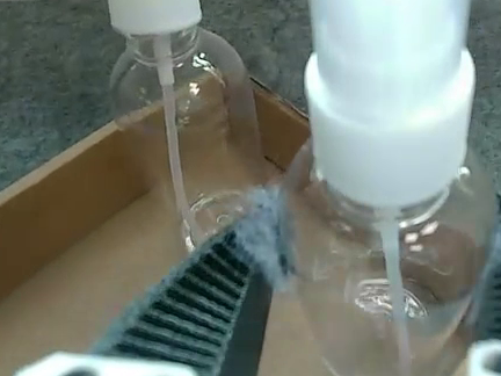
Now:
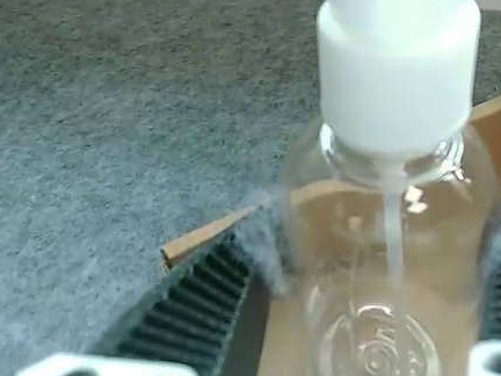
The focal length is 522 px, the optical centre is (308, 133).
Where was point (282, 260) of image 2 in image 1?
moved
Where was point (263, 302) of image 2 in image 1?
on the gripper
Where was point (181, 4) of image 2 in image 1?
out of view
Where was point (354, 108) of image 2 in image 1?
moved
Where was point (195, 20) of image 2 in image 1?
out of view
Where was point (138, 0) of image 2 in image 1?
out of view
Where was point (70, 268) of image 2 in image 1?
out of view
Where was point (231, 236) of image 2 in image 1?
on the gripper
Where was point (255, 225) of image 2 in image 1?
moved
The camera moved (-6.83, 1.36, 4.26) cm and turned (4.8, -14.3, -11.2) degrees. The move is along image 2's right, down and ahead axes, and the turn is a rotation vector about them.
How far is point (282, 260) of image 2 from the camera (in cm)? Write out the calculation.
In image 1: it moved, so can't triangulate
Estimated depth ≈ 11.5 cm
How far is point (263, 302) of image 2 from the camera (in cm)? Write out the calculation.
In image 1: it moves with the camera, so can't triangulate
Estimated depth ≈ 11.1 cm
